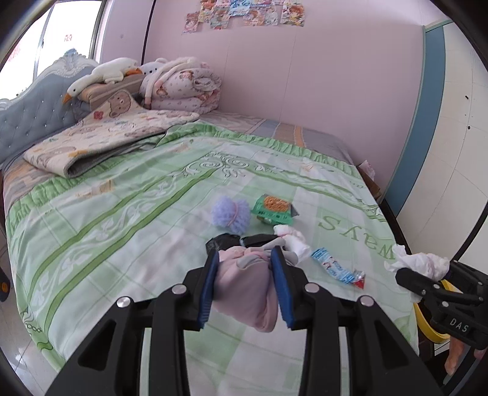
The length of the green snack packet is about 3.0 inches.
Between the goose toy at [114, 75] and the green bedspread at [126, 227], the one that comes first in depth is the green bedspread.
